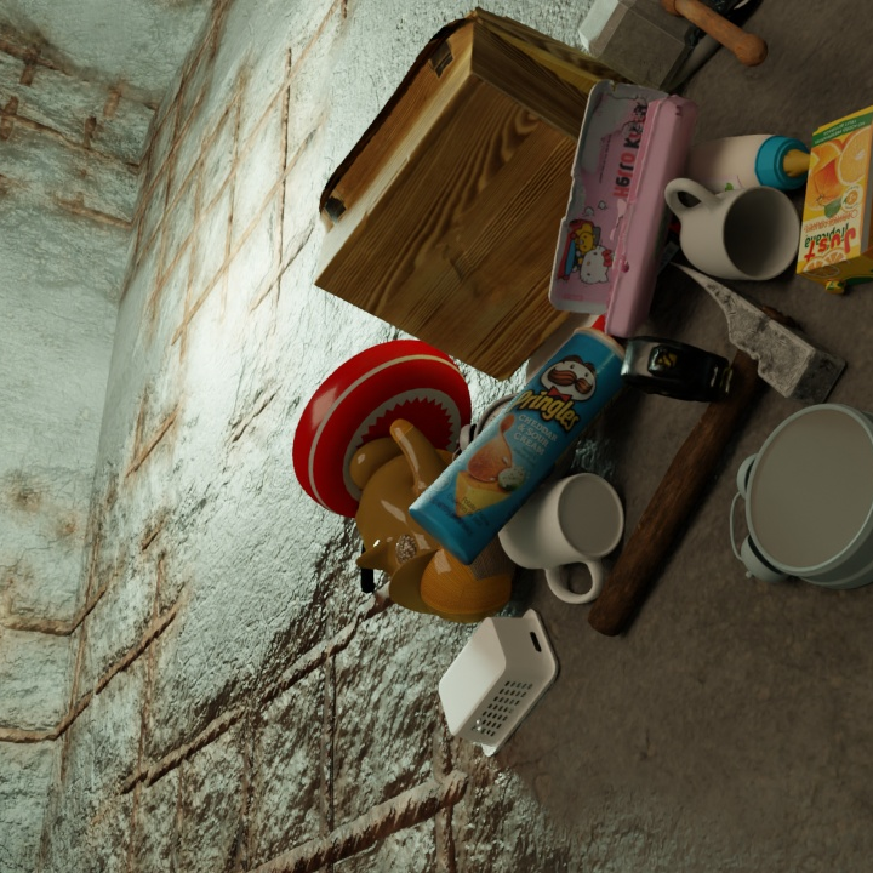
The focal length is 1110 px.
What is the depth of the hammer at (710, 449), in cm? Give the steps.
Opposite edges: (705, 274), (610, 637)
Actual size across the line of sight ≈ 31.0 cm
Size in pixels = √((705 − 610)² + (637 − 274)²) = 375 px
Distance from the camera = focal length × actual size / size in pixels = 1110 × 31.0 / 375 = 91.8 cm
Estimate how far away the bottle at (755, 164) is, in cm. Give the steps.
Opposite edges: (686, 164), (808, 163)
Actual size across the line of sight ≈ 9.9 cm
Size in pixels = √((808 − 686)² + (164 − 163)²) = 122 px
Distance from the camera = focal length × actual size / size in pixels = 1110 × 9.9 / 122 = 90.1 cm
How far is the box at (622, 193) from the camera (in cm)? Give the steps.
Opposite edges: (661, 91), (604, 333)
Actual size across the line of sight ≈ 21.1 cm
Size in pixels = √((661 − 604)² + (333 − 91)²) = 249 px
Distance from the camera = focal length × actual size / size in pixels = 1110 × 21.1 / 249 = 94.1 cm
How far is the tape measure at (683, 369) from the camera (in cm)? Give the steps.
Opposite edges: (623, 359), (730, 381)
Actual size across the line of sight ≈ 8.4 cm
Size in pixels = √((730 − 623)² + (381 − 359)²) = 109 px
Distance from the camera = focal length × actual size / size in pixels = 1110 × 8.4 / 109 = 85.5 cm
